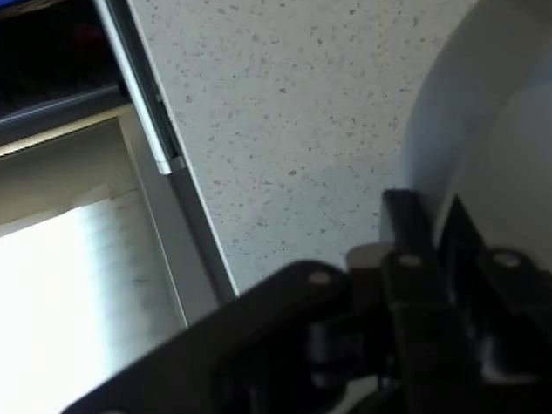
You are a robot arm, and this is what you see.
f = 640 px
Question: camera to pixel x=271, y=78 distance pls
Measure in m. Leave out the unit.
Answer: 0.36

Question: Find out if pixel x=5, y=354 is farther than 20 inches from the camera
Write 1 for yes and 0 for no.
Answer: 1

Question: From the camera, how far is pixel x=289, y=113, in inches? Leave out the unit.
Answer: 15

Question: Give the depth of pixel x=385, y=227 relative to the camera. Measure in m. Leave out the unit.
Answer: 0.16

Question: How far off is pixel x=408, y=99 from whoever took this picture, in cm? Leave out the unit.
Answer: 40

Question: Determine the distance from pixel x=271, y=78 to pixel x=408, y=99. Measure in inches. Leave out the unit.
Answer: 4

